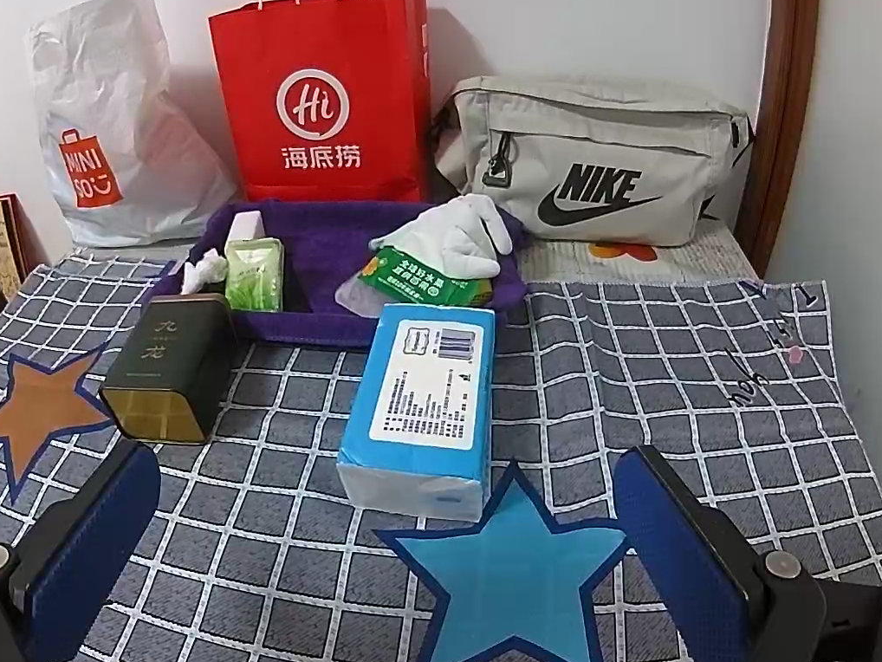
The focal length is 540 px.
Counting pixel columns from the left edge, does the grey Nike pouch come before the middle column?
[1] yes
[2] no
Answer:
[2] no
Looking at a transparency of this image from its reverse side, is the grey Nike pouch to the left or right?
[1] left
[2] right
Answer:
[1] left
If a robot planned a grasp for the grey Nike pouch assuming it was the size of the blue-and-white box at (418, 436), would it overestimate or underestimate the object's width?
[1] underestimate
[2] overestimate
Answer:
[1] underestimate
